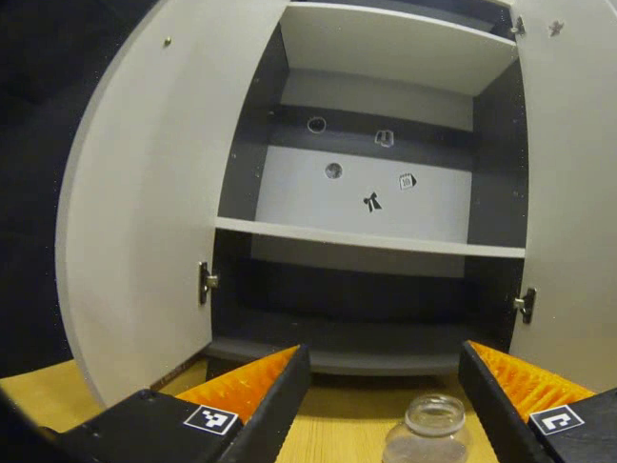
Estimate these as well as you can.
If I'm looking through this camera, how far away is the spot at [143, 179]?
8.5 inches
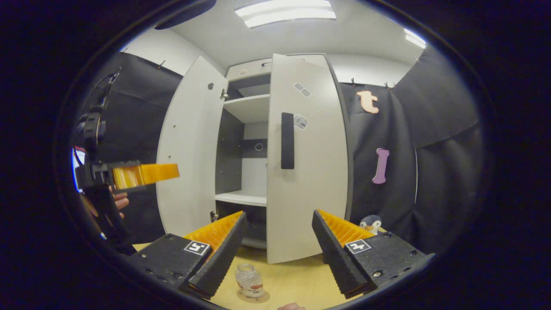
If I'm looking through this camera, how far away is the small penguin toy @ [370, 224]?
17.9 inches
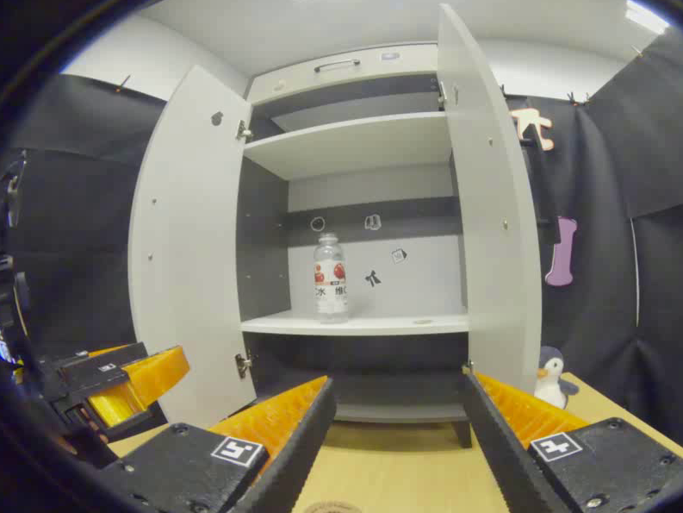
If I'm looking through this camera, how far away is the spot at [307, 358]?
34.4 inches
